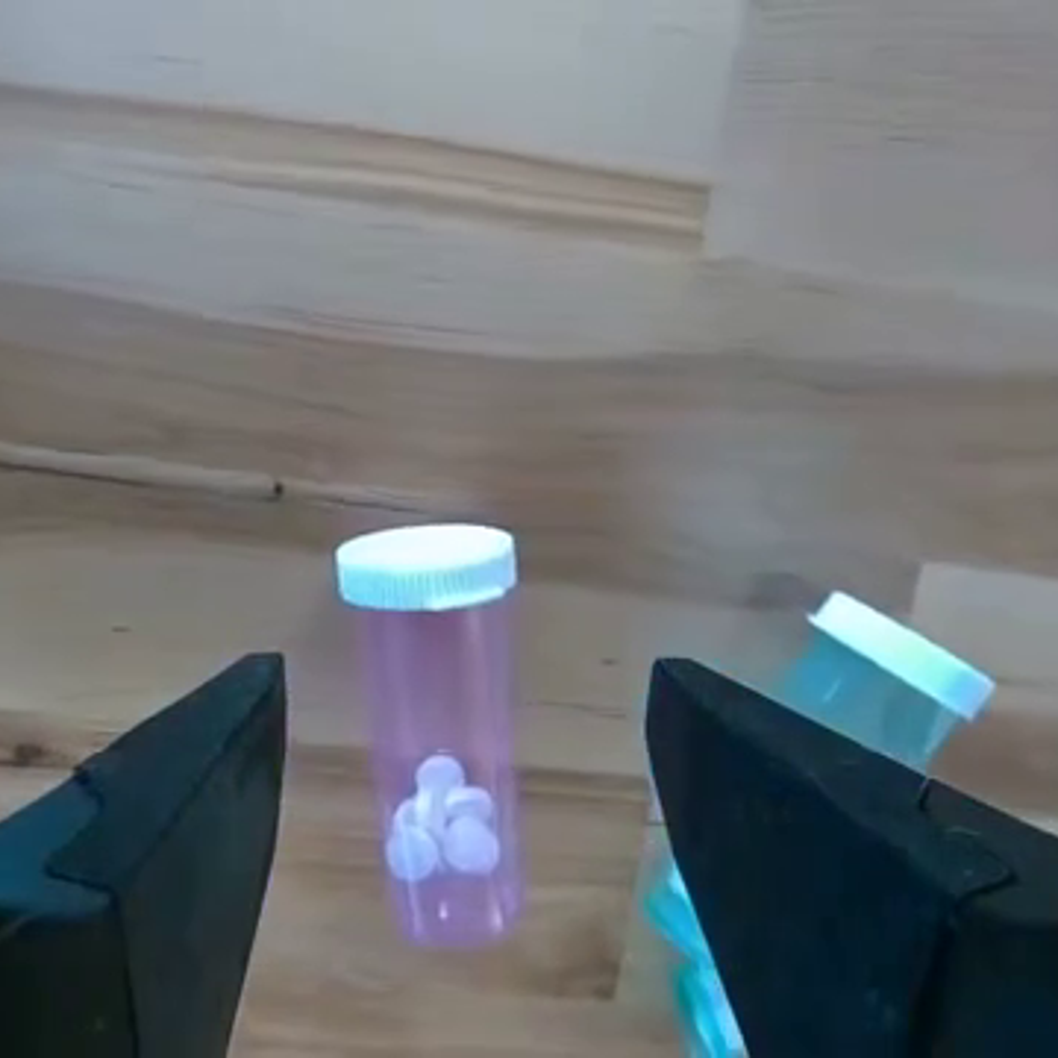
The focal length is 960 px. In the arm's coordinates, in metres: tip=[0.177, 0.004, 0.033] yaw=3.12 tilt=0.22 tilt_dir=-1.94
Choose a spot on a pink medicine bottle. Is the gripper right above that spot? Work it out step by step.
Pink medicine bottle: at (427, 574)
Going straight down, the gripper lands at: (441, 617)
Offset right in the image ≈ -0.002 m
Offset up in the image ≈ 0.008 m
Image right, in the arm's axes = (cos(yaw), sin(yaw)) = (cos(3.12), sin(3.12)) = (-1.000, 0.022)
Image up, in the arm's axes = (-sin(yaw), cos(yaw)) = (-0.022, -1.000)
Move = offset right × image right + offset up × image up = -0.002 × (-1.000, 0.022) + 0.008 × (-0.022, -1.000) = (0.002, -0.008) m
New position = tip + move = (0.177, 0.004) + (0.002, -0.008) = (0.179, -0.004) m
Distance to move = √(0.002² + (-0.008)²) = 0.008 m
Lined up (within 0.02 m)? 0.008 < 0.02, so yes
